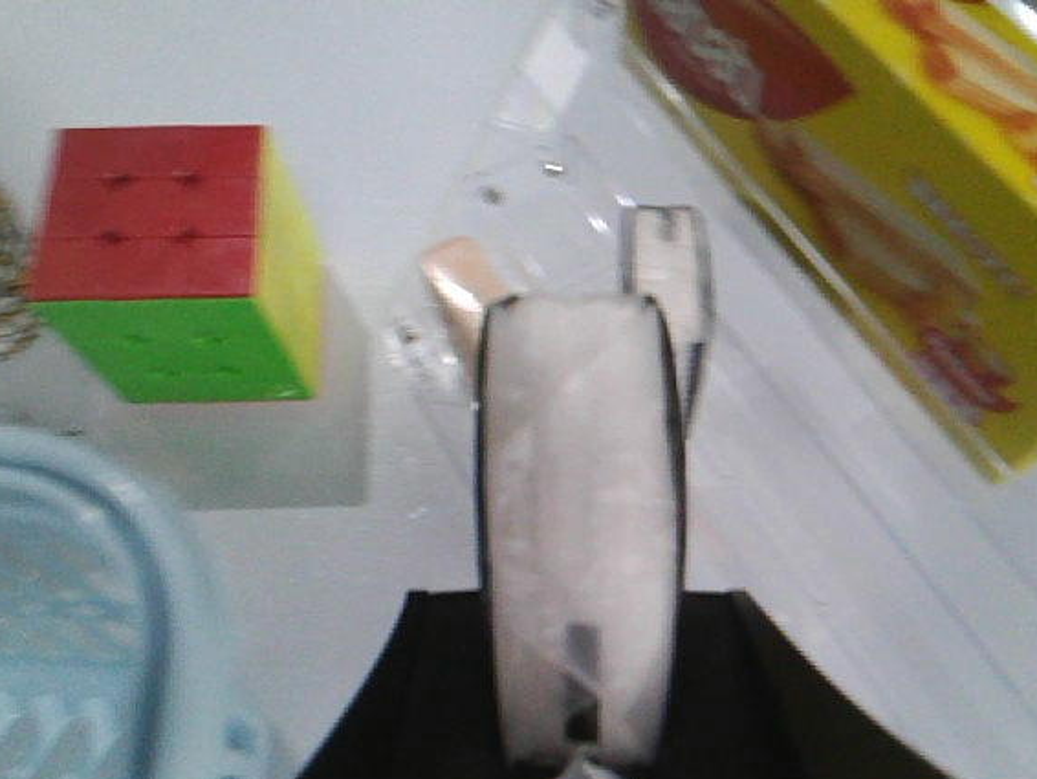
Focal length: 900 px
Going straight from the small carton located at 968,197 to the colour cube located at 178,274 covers 28.1 centimetres.
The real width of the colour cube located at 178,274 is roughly 12.6 centimetres.
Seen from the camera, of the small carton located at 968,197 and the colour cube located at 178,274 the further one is the colour cube.
